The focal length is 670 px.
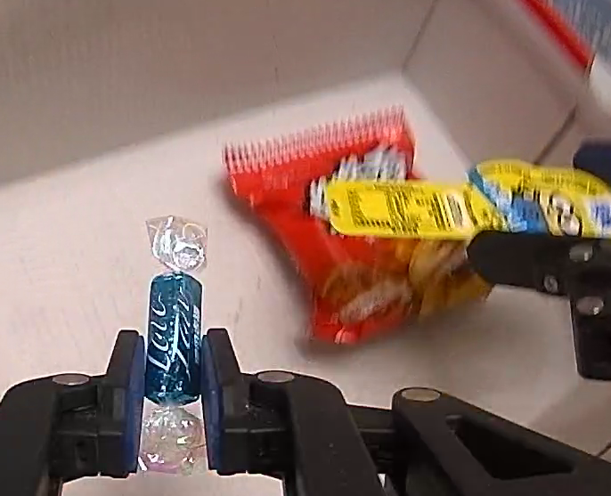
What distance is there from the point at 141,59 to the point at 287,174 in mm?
80

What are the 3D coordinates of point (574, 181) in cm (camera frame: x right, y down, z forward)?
(10.6, -2.3, 24.4)

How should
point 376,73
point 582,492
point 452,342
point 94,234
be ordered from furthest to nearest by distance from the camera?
point 376,73
point 452,342
point 94,234
point 582,492

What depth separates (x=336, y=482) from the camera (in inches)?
3.02

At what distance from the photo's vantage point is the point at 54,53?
0.755 feet

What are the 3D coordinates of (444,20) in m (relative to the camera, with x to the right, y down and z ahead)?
(0.077, -0.117, 0.334)

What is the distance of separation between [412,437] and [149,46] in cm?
21.1

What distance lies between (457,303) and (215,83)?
147mm

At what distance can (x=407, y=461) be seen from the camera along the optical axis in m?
0.094

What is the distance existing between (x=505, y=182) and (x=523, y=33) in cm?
9.5

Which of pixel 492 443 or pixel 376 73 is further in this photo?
pixel 376 73

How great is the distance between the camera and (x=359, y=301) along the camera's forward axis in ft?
0.855

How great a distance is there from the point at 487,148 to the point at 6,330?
25.1 centimetres

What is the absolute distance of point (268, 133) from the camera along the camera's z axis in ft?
1.091

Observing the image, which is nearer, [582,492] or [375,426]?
[582,492]

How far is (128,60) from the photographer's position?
0.256m

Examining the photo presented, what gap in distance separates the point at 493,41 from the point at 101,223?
207mm

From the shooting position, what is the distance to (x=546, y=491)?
0.237 feet

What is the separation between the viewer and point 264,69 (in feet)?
1.020

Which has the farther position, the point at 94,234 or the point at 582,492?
the point at 94,234

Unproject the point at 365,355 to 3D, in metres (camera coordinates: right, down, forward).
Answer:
(0.027, 0.047, 0.288)

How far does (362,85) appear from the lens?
1.203ft

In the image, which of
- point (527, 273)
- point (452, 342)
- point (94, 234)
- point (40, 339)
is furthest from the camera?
point (452, 342)
